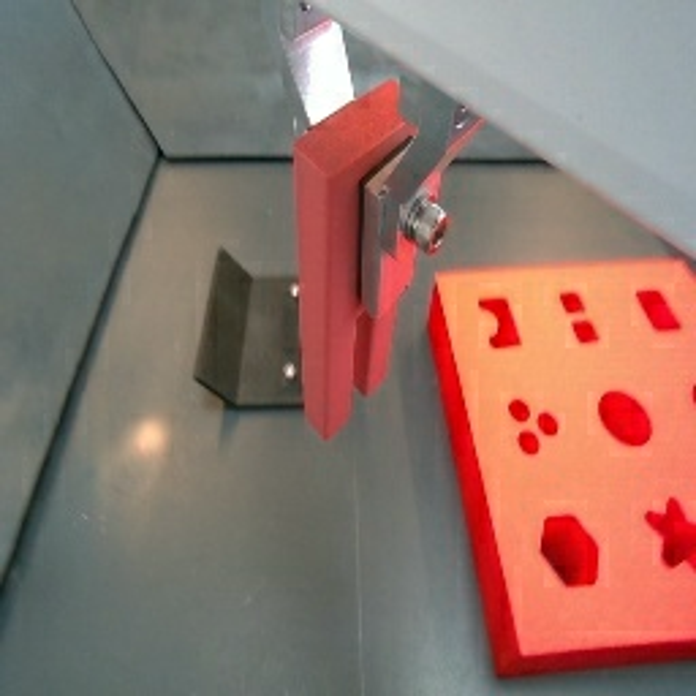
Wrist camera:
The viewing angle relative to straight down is 40 deg.
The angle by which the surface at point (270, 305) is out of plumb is 90 deg.
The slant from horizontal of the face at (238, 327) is 48 deg.
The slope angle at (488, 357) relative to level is 1 deg.
